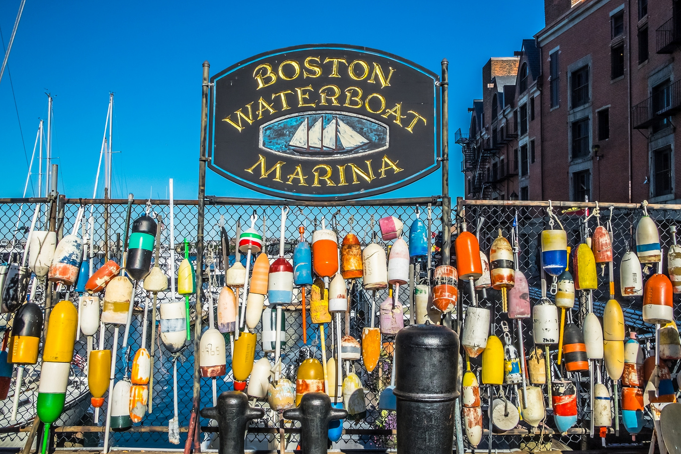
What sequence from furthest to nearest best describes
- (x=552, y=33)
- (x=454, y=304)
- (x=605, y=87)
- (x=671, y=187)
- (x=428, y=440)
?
1. (x=552, y=33)
2. (x=605, y=87)
3. (x=671, y=187)
4. (x=454, y=304)
5. (x=428, y=440)

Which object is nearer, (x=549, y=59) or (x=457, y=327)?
(x=457, y=327)

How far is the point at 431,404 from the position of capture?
3.14m

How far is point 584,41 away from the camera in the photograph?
74.5ft

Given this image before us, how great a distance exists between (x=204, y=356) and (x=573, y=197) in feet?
76.6

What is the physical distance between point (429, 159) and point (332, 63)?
3.97 feet

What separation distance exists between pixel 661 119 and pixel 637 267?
16.4 metres

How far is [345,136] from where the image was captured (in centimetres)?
441

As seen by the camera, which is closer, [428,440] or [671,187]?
[428,440]

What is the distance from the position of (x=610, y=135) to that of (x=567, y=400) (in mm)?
19932

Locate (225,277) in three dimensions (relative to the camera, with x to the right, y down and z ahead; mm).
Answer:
(-983, 427, 4334)

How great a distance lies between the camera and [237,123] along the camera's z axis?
14.6 feet

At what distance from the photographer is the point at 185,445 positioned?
394cm

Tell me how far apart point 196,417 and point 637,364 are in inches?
147

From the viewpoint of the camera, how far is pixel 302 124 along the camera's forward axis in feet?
14.6

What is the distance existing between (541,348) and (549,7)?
1040 inches

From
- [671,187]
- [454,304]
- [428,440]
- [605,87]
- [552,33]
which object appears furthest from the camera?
[552,33]

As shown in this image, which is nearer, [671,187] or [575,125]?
[671,187]

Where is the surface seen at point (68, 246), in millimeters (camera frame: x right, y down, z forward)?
(-2186, 160, 4105)

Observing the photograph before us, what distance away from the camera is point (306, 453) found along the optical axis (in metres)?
3.72

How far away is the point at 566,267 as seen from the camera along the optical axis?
4.21 metres

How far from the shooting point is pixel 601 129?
21904 millimetres

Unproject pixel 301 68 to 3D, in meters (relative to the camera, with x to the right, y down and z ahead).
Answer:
(-0.34, -1.40, 4.46)
